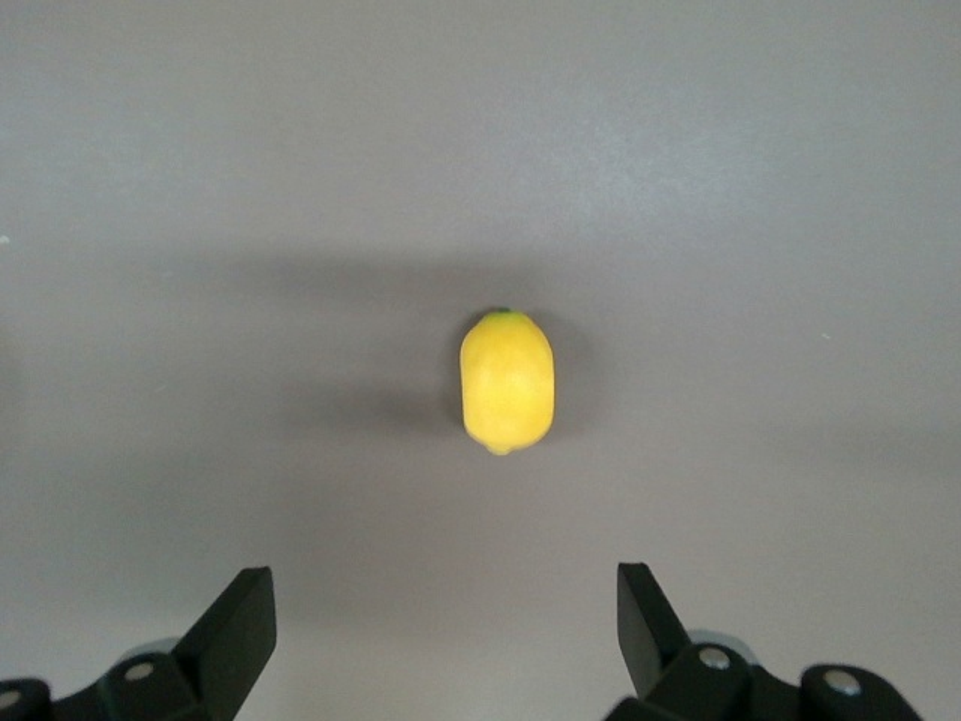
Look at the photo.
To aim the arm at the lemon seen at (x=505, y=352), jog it 1 in to the right and 2 in up.
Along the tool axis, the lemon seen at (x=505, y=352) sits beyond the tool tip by 7 in.
